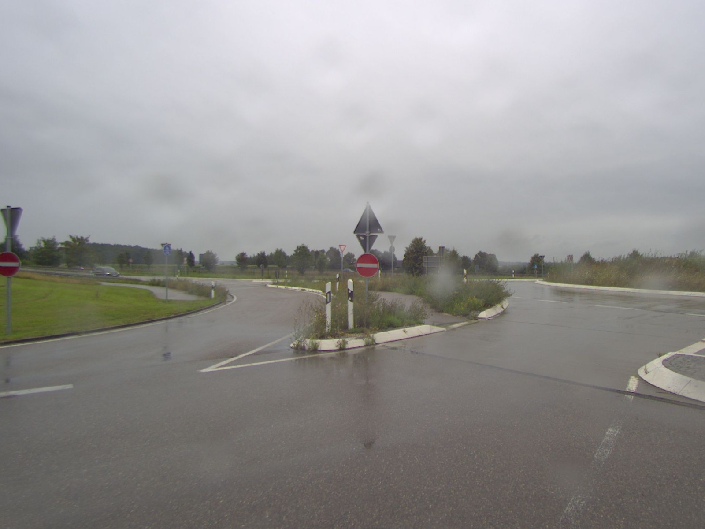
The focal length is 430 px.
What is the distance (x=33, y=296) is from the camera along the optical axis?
62.7 feet

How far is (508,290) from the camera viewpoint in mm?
17148

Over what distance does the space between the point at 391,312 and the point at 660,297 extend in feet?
20.8

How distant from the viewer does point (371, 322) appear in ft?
35.1

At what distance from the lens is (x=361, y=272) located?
11.1m

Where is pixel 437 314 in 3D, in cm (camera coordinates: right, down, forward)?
(259, 148, 1304)

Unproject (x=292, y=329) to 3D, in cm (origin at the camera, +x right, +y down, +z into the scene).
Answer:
(-116, 121, 858)

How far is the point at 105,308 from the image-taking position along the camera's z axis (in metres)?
17.3

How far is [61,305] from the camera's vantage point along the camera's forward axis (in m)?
17.1

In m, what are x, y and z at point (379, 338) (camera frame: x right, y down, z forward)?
(0.58, 1.53, 9.30)

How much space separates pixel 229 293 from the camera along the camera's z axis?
28664mm

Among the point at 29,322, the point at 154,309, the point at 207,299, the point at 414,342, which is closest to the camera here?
the point at 414,342

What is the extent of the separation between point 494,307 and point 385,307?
4.47m

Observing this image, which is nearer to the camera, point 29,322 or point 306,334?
point 306,334

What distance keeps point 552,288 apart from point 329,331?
1142 inches

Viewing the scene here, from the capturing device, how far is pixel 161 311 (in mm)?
16201

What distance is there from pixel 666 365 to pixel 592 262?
29400 mm

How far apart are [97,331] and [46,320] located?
3569mm

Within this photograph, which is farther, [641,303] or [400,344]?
[400,344]

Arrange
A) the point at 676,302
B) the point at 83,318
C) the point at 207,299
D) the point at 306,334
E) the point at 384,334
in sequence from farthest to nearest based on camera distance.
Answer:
the point at 207,299 > the point at 83,318 > the point at 384,334 > the point at 306,334 > the point at 676,302

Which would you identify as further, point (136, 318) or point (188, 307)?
point (188, 307)

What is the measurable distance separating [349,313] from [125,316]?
8508 millimetres

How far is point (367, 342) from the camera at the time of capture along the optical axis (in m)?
9.06
